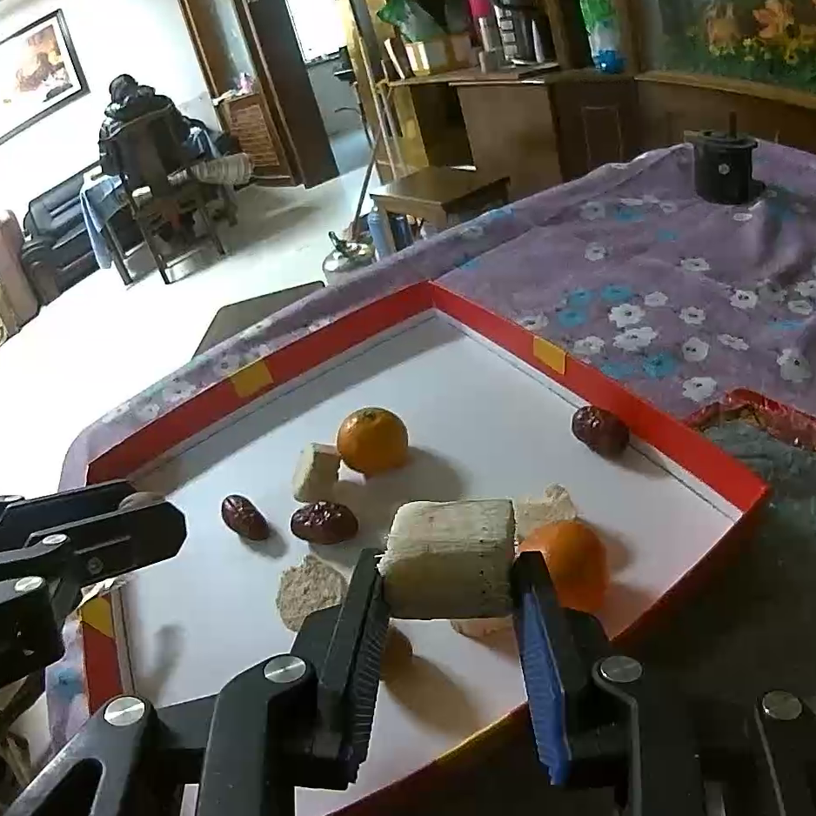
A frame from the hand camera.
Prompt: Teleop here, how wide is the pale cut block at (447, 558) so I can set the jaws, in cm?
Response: Approximately 2.7 centimetres.

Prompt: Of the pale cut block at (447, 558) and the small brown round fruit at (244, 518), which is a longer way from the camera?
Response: The small brown round fruit.

